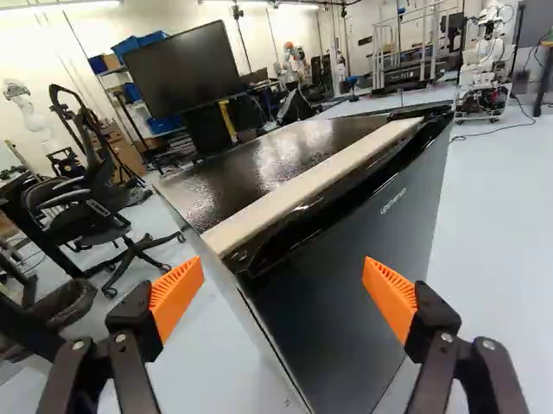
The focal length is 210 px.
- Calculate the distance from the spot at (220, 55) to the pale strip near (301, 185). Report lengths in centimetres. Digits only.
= 381.4
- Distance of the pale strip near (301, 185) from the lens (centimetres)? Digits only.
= 25.4
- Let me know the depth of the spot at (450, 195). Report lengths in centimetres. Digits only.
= 146.4
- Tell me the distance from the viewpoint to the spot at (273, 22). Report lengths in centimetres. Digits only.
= 617.4
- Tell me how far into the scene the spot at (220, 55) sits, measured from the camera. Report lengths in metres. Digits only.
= 3.065
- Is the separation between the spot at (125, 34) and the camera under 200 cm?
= No
